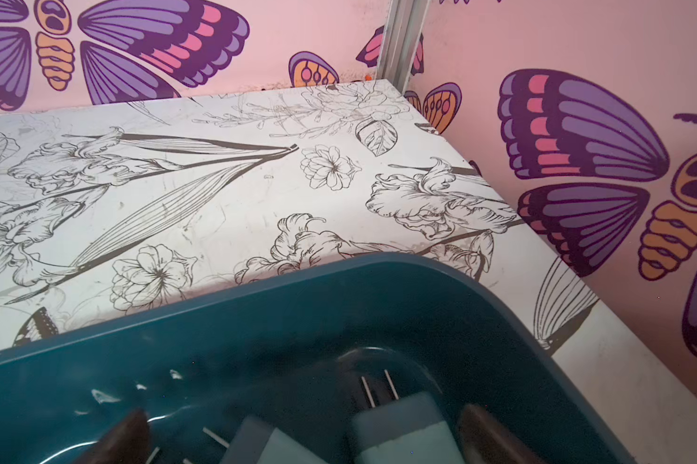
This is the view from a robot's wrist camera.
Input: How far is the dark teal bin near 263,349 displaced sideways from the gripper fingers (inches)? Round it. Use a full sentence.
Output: Measured left/right from the fingertips, the dark teal bin near 263,349 sits 1 inch to the left.
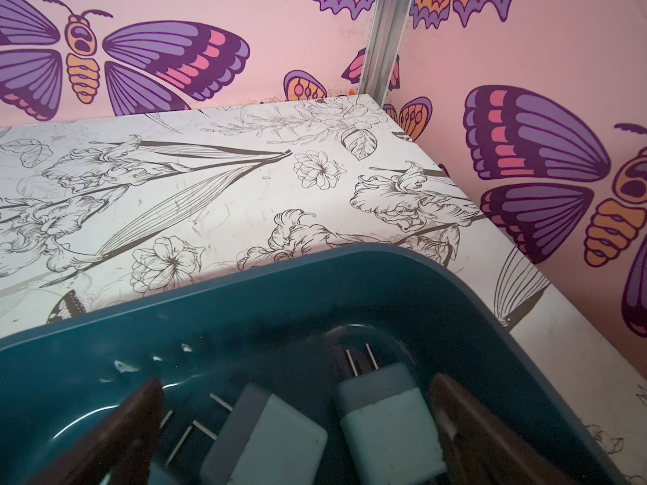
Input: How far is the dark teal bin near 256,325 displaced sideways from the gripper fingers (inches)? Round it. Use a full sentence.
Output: Measured left/right from the fingertips, the dark teal bin near 256,325 sits 1 inch to the left.
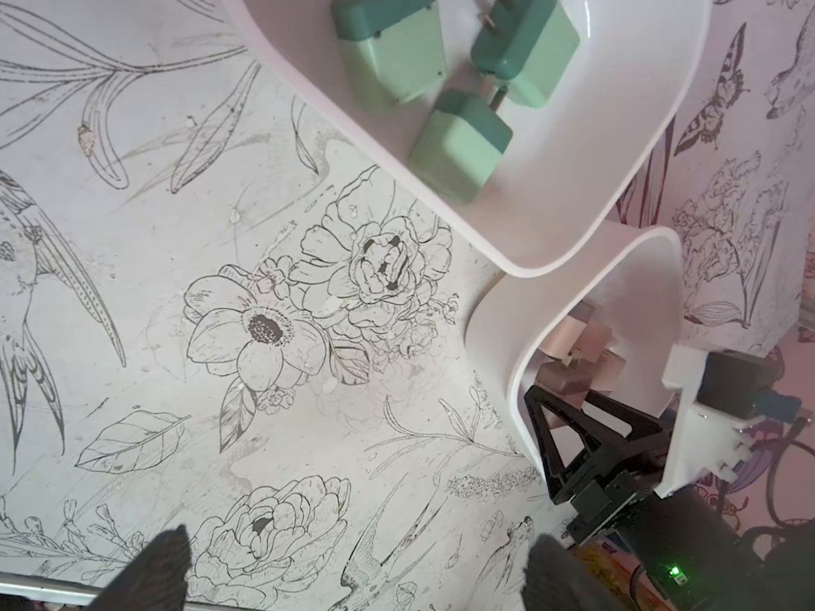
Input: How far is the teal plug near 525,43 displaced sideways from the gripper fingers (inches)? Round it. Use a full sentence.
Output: Measured left/right from the fingertips, the teal plug near 525,43 sits 3 inches to the right.
